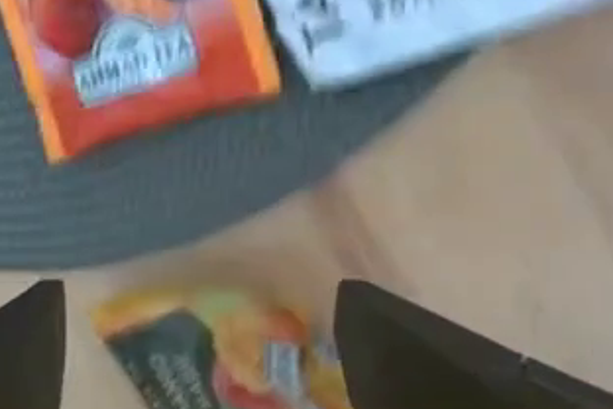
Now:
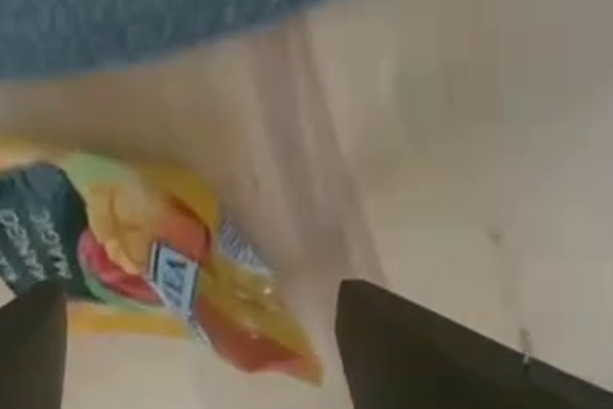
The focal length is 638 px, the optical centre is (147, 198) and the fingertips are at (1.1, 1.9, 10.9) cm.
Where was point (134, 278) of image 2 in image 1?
[263, 396]
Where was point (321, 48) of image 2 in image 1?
[353, 193]
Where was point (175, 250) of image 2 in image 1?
[280, 341]
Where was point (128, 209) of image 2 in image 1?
[243, 325]
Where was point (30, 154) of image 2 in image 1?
[169, 302]
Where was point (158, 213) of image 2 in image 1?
[265, 322]
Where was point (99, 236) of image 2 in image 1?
[226, 362]
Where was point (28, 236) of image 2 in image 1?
[174, 376]
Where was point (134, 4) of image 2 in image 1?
[226, 190]
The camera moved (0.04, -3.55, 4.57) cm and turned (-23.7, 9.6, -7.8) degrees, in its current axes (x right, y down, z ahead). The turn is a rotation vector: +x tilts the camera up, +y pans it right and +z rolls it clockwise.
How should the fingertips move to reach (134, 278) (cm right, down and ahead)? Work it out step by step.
Same point in image 1: (263, 396)
Lens distortion: small
Without the rotation = (263, 396) rotated by (23.7, -9.6, 7.8) degrees = (142, 131)
Parallax in y = 131 − 278 = -147 px
Pixels from centre = 131 − 198 = -67 px
Depth = (focal length × move down − pixels from centre × move ahead) ÷ parallax = (638 × (-3.55) − (-67) × 4.57) ÷ (-147) = (-2264.9 − (-306.19)) ÷ (-147) = -1958.71 ÷ (-147) = 13.3 cm
Right of the camera = (x − centre x) × depth ÷ focal length = (134 − 147) × 13.3 ÷ 638 = -0.3 cm
Down from the camera = (y − centre y) × depth ÷ focal length = (278 − 198) × 13.3 ÷ 638 = 1.7 cm
Offset = (right, down, depth) − fingertips = (-0.3, 1.7, 13.3) − (1.1, 1.9, 10.9) = (-1.4, -0.2, 2.4) cm
Between the fingers? no
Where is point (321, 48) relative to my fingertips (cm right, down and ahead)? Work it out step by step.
Same point in image 1: (353, 193)
Lens distortion: small
Without the rotation = (353, 193) rotated by (23.7, -9.6, 7.8) degrees = (269, -58)
Parallax in y = -58 − 48 = -106 px
Pixels from centre = -58 − 198 = -256 px
Depth = (focal length × move down − pixels from centre × move ahead) ÷ parallax = (638 × (-3.55) − (-256) × 4.57) ÷ (-106) = (-2264.9 − (-1169.92)) ÷ (-106) = -1094.98 ÷ (-106) = 10.3 cm
Right of the camera = (x − centre x) × depth ÷ focal length = (321 − 147) × 10.3 ÷ 638 = 2.8 cm
Down from the camera = (y − centre y) × depth ÷ focal length = (48 − 198) × 10.3 ÷ 638 = -2.4 cm
Offset = (right, down, depth) − fingertips = (2.8, -2.4, 10.3) − (1.1, 1.9, 10.9) = (1.7, -4.3, -0.6) cm
Between the fingers? no
